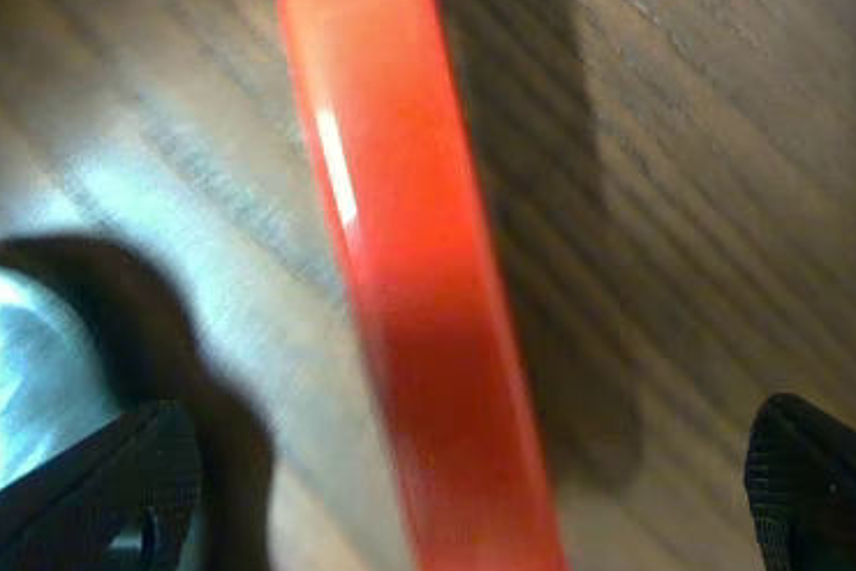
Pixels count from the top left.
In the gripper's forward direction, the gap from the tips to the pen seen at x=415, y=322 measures 1.1 cm.
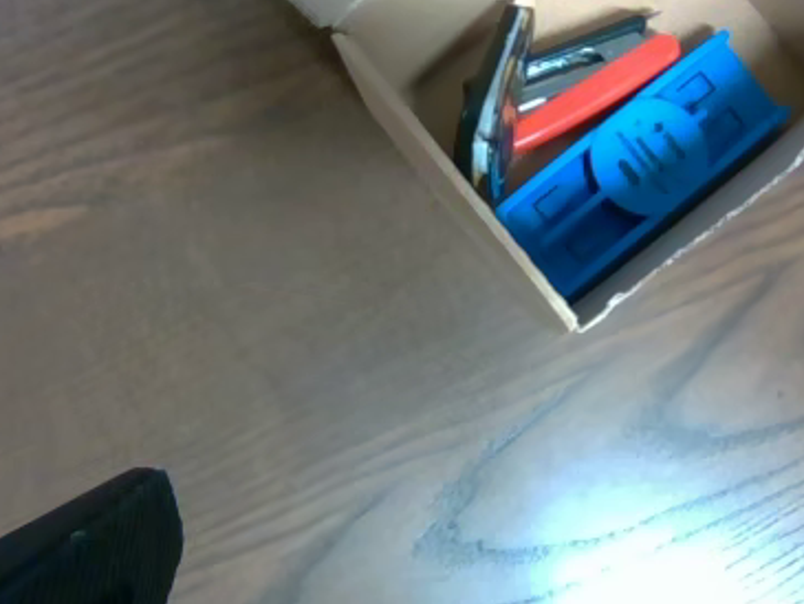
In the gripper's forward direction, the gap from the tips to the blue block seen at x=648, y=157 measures 23.8 cm.
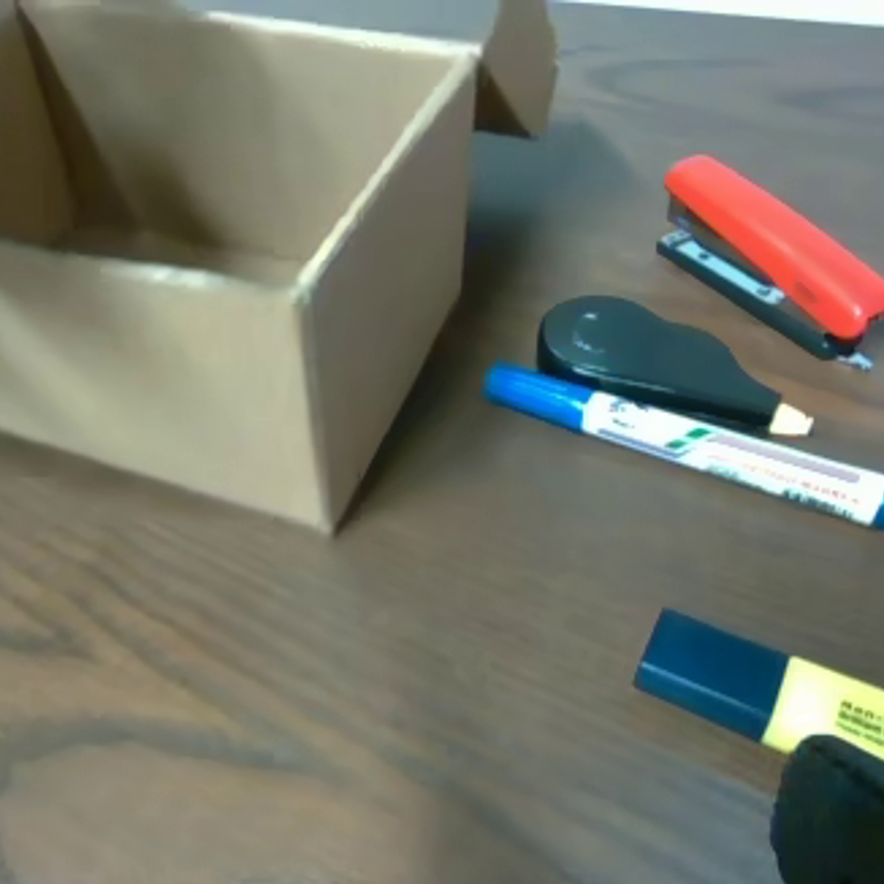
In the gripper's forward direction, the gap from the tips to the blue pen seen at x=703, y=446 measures 19.0 cm.
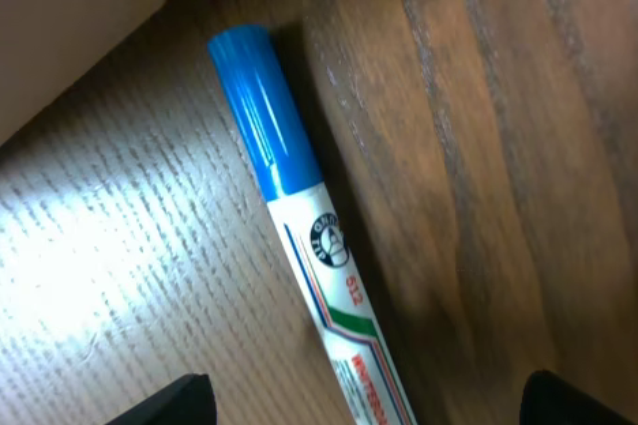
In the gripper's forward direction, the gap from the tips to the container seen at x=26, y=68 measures 2.7 cm.
